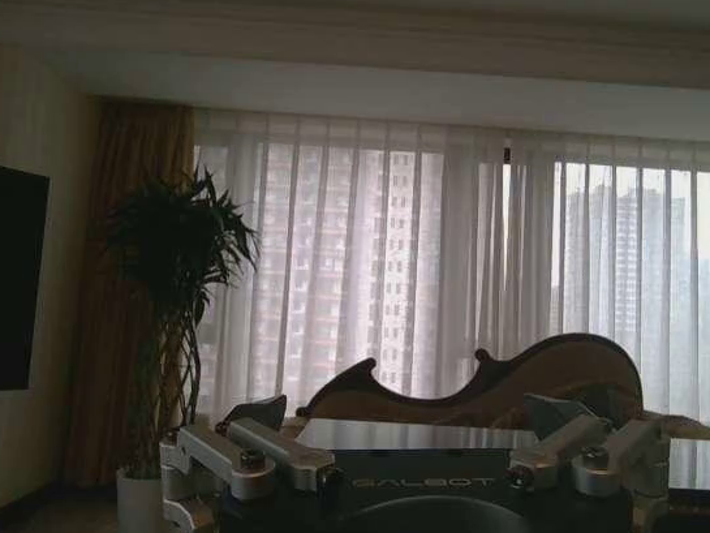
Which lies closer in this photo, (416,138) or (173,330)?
(173,330)

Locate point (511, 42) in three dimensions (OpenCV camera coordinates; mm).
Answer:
(715, -1021, 2339)

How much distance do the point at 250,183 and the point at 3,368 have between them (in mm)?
1641

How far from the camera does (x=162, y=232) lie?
2337 mm

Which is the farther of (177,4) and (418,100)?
(418,100)

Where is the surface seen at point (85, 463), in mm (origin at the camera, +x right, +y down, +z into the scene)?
(-1504, 1101, 2889)

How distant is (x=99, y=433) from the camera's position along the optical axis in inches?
114.75

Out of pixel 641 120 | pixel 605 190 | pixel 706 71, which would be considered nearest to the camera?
pixel 706 71

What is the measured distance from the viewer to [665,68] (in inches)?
91.18

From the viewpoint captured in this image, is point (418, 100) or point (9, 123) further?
point (418, 100)

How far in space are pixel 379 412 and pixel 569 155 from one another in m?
2.045

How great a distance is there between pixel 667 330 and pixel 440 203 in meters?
1.612

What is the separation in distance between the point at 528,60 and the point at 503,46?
0.430 feet

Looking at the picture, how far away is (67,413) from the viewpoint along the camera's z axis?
299.2 centimetres

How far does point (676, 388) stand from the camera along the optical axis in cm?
302.8

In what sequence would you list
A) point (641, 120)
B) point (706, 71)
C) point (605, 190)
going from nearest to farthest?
point (706, 71)
point (641, 120)
point (605, 190)

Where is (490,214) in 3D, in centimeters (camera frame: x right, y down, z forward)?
(84.9, -32.5, 318.7)

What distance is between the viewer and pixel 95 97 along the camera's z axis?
3.082 metres

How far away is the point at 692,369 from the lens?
3.036 m

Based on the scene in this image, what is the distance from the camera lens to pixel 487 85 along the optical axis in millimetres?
2474

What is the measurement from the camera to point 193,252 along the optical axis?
2.387 m

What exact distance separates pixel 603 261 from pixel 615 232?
19.9 centimetres

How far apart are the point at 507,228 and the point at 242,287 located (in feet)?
5.509
